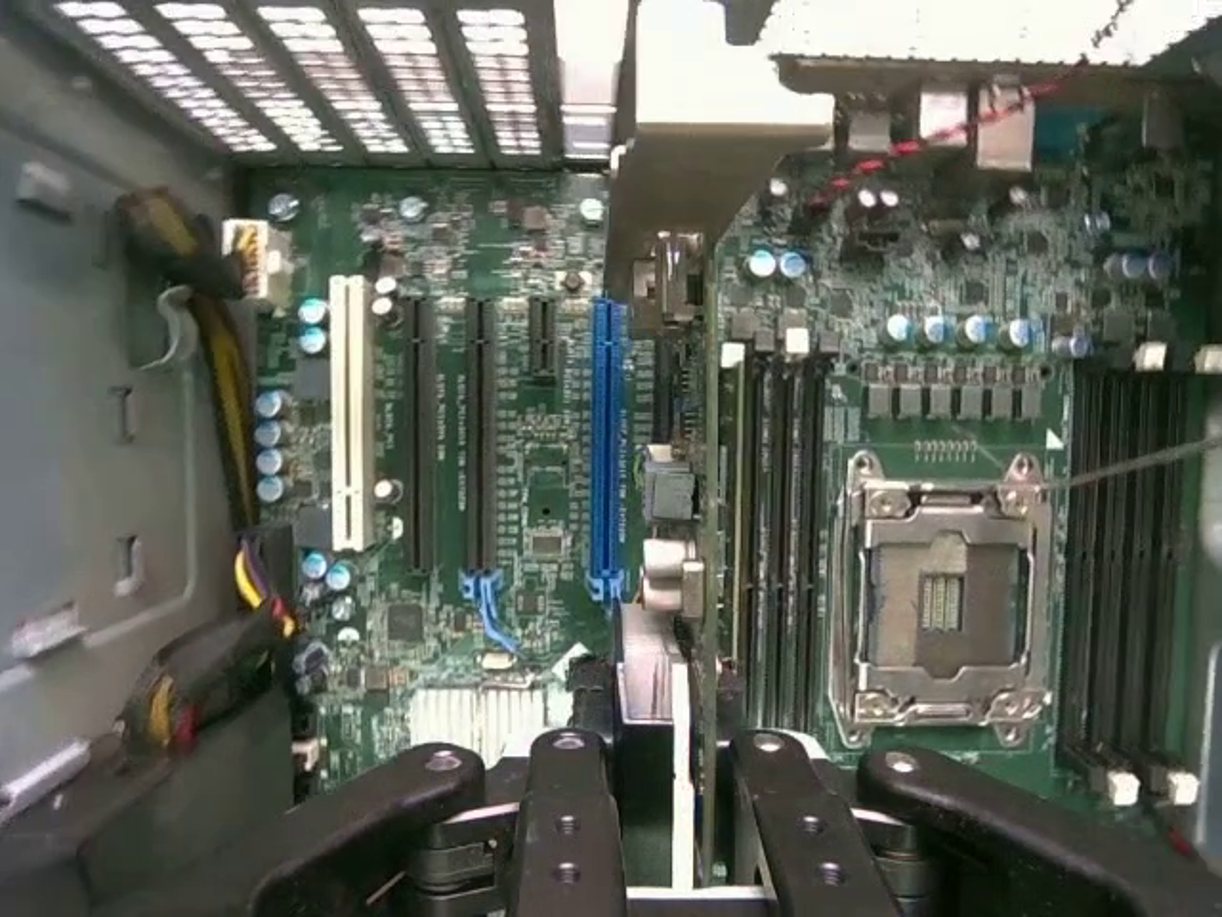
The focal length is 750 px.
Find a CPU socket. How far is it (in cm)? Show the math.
Location: (940, 562)
Edge pixels: (938, 725), (941, 481)
Span in the image = sqrt((941 - 938)^2 + (725 - 481)^2) = 244 px
Physical span: about 8.4 cm
Depth = focal length * physical span / span in the image = 750 * 8.4 / 244 = 25.8 cm
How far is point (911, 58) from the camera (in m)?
0.210
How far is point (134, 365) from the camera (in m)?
0.193
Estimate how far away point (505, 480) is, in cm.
25.0
